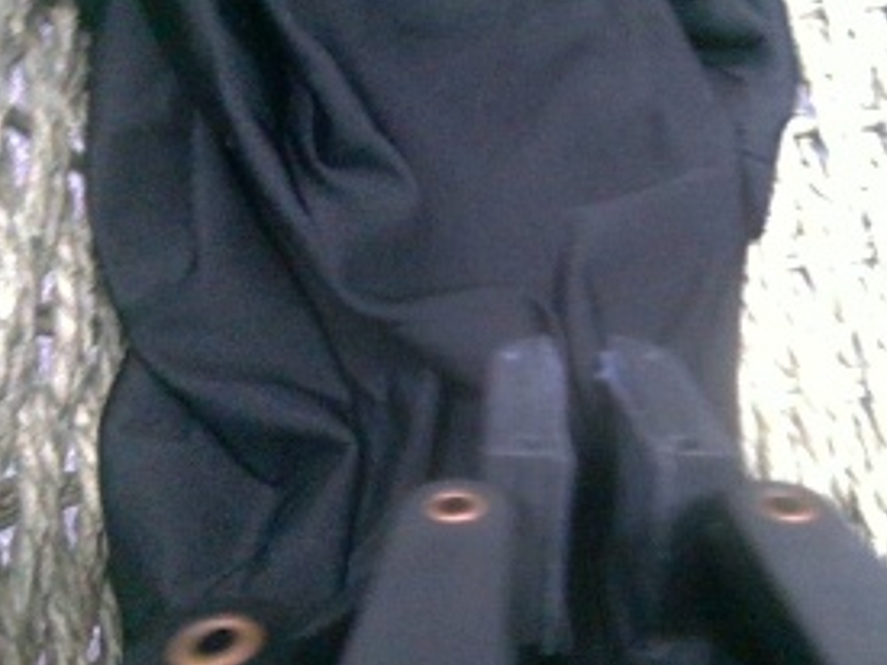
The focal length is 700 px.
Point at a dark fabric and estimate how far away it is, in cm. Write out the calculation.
Position in the image: (433, 163)
Endpoints: (114, 300), (744, 250)
Apparent span = √((744 − 114)² + (300 − 250)²) = 632 px
Physical span ≈ 8.9 cm
Depth = focal length × physical span / apparent span = 700 × 8.9 / 632 = 9.9 cm
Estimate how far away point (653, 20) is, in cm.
10.3
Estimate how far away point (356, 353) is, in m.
0.097
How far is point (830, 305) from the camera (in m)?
0.120
